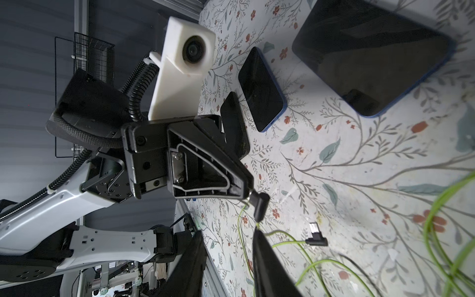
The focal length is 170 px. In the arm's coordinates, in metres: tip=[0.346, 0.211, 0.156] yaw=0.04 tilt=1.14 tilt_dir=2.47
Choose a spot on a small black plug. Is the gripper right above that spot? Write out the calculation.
Small black plug: pixel (259, 205)
Spot straight below the gripper: (355, 213)
Gap right in the picture ≈ 0.007 m (measured parallel to the ground, though from here the point appears left of the landing spot)
Gap up in the picture ≈ 0.018 m
Picture right, in the arm's axes = (cos(yaw), sin(yaw)) = (cos(0.04), sin(0.04)) = (0.999, 0.040)
Picture up, in the arm's axes = (-sin(yaw), cos(yaw)) = (-0.040, 0.999)
Move = gap right × picture right + gap up × picture up = 0.007 × (0.999, 0.040) + 0.018 × (-0.040, 0.999) = (0.006, 0.018) m
New position = tip + move = (0.346, 0.211) + (0.006, 0.018) = (0.352, 0.229) m
Length of the move = √(0.006² + 0.018²) = 0.019 m
Lined up (within 0.02 m)? 0.019 < 0.02, so yes
